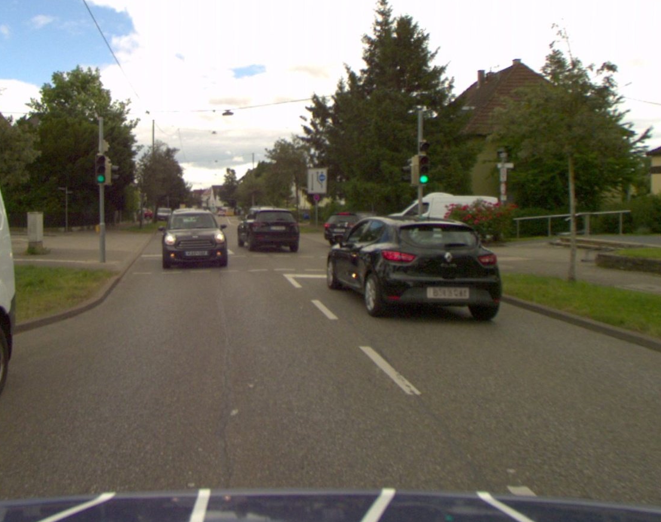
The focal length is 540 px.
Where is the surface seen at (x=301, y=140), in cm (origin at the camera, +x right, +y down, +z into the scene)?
(-247, -909, 4085)

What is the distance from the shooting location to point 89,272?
42.2 ft

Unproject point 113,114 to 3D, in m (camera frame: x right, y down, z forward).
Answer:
(-17.50, -11.75, 40.40)

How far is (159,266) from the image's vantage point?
15379 mm

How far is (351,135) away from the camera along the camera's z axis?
36.5 metres

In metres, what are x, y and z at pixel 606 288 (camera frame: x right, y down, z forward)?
(5.11, 0.47, 12.19)

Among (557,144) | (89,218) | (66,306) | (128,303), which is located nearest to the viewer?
(66,306)

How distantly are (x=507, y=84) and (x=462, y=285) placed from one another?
1484 inches

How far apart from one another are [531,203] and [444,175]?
401 inches

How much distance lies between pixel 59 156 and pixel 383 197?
19.1 meters

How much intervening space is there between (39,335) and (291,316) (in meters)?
3.72

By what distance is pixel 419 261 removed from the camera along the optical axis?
24.9ft

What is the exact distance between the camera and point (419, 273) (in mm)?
7440

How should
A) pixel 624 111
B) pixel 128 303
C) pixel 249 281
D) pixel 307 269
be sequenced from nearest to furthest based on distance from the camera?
pixel 128 303 → pixel 249 281 → pixel 307 269 → pixel 624 111

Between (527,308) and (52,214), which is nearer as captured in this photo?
(527,308)

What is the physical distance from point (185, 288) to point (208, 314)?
9.55ft

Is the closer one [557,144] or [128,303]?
[128,303]

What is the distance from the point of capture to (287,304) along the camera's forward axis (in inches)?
375

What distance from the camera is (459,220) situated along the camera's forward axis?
888 inches

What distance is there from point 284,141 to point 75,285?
35577mm

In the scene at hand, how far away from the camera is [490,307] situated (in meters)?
7.72

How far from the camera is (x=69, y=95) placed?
3868cm

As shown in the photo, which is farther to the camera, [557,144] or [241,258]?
[241,258]
